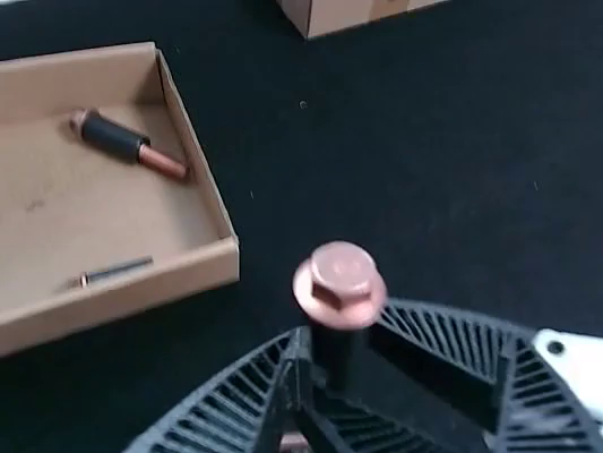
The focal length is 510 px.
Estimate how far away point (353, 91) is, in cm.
38.4
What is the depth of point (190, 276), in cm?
26.1
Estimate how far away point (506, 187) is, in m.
0.38
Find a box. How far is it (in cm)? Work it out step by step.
Location: (82, 210)
Edges: (84, 51), (121, 316)
Apparent span = sqrt((121 - 84)^2 + (316 - 51)^2) = 268 px
Physical span: about 15.4 cm
Depth = focal length * physical span / apparent span = 510 * 15.4 / 268 = 29.3 cm
